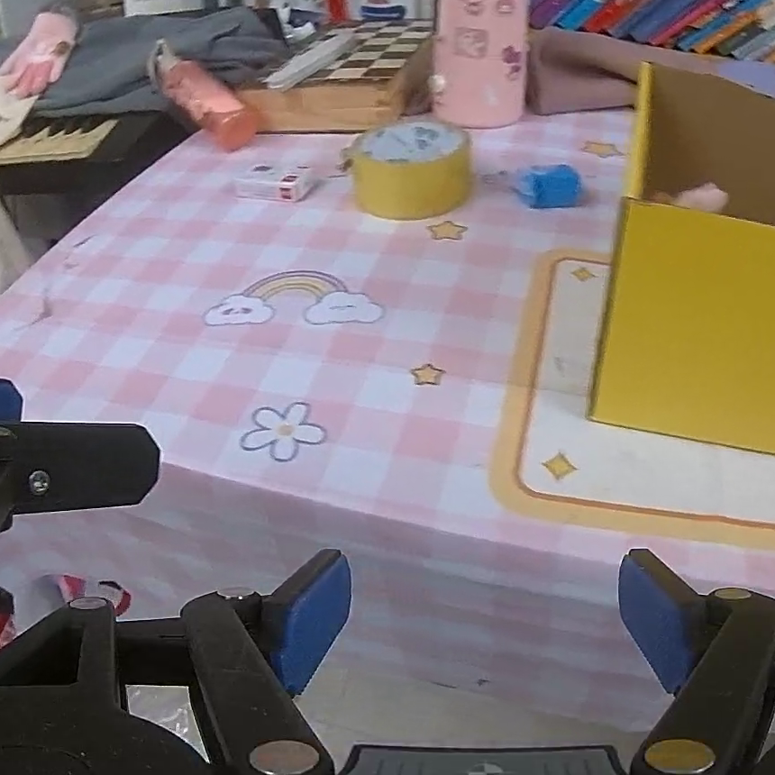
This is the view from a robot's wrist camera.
The pink cylinder at (480, 51) — depth? In inches, please. 19.9
For a 5 inches opening, is the tape roll at (410, 169) narrow enough? yes
Compute the norm of the vector from the pink cylinder at (480, 51) to the tape roll at (410, 169). In inches, please. 7.0
Quick one: depth of the tape roll at (410, 169)? In inches, please. 16.2
